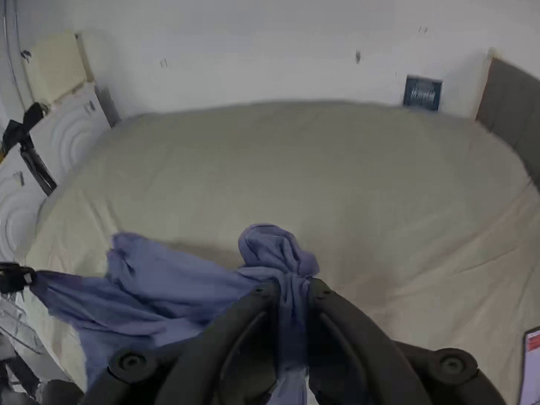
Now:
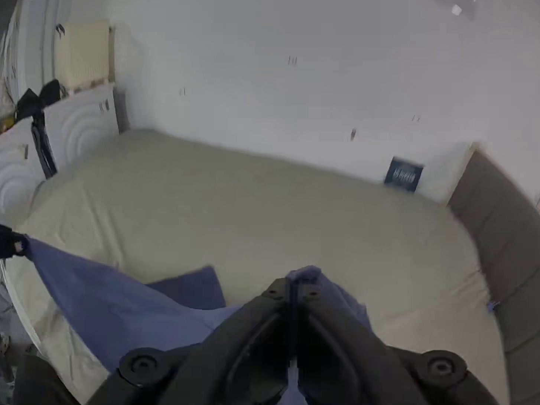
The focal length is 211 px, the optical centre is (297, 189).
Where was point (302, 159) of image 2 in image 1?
[308, 97]
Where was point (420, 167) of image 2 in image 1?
[438, 83]
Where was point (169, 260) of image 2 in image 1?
[175, 232]
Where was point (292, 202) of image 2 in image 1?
[306, 138]
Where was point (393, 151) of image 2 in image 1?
[406, 70]
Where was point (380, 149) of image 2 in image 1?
[390, 68]
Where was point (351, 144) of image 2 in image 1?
[358, 68]
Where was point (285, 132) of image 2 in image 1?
[282, 71]
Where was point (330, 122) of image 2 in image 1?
[329, 49]
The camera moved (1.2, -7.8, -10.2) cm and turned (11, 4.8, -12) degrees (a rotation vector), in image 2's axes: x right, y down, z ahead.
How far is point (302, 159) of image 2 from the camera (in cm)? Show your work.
Match in image 1: (308, 97)
Lens distortion: too large to triangulate
Estimated depth ≈ 107.3 cm
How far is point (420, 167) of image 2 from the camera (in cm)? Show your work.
Match in image 1: (438, 83)
Lens distortion: too large to triangulate
Estimated depth ≈ 94.3 cm
